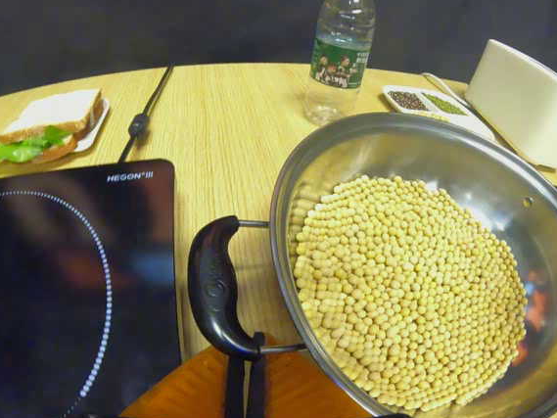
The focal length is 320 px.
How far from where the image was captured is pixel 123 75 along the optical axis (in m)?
0.439

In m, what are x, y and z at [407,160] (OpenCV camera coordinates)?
(0.123, -0.051, 0.272)

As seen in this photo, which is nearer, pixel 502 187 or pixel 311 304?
pixel 311 304

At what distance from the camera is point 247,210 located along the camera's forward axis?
0.825 ft

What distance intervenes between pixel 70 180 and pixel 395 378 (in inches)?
10.66

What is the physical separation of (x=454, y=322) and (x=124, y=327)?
21.6cm

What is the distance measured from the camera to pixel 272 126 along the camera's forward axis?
0.349 meters

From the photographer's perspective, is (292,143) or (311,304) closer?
(311,304)

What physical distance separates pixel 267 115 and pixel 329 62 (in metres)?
0.110

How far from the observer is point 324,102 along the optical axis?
340 mm

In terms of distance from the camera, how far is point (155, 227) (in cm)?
17.3

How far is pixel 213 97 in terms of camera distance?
392 mm

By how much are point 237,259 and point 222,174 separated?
10.2 cm

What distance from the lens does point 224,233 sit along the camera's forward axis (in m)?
0.157

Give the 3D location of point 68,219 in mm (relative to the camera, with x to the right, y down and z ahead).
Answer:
(-135, 8, 166)

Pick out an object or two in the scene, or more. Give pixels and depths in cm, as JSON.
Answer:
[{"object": "wide stainless-steel pot", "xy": [440, 271], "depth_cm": 22.1}, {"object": "black induction cooktop", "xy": [26, 290], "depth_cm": 12.6}]

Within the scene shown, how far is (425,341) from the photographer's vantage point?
0.579 feet

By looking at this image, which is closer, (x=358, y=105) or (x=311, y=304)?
(x=311, y=304)
